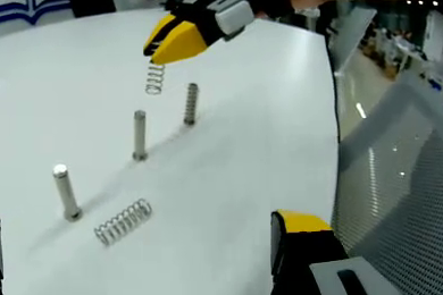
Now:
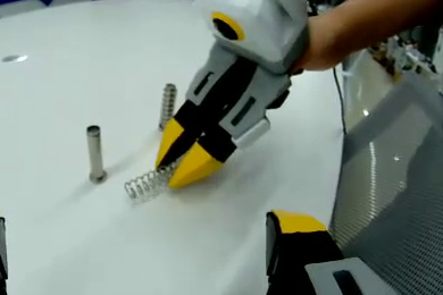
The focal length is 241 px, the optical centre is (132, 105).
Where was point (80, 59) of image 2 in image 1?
[58, 83]
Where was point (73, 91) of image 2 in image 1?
[50, 119]
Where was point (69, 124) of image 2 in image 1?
[46, 155]
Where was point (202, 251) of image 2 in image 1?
[185, 288]
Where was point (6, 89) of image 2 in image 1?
out of view
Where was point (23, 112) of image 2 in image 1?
[0, 144]
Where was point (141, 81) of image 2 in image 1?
[120, 103]
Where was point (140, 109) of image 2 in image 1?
[118, 135]
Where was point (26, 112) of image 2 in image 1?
[3, 144]
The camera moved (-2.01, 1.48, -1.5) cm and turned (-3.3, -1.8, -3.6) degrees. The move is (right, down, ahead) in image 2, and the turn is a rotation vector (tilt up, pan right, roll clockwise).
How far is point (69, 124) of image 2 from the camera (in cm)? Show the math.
Same point in image 1: (46, 155)
Lens distortion: too large to triangulate
Depth by eye: about 29.1 cm
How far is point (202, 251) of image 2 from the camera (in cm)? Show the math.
Same point in image 1: (185, 288)
Lens distortion: too large to triangulate
Depth by eye: about 15.6 cm
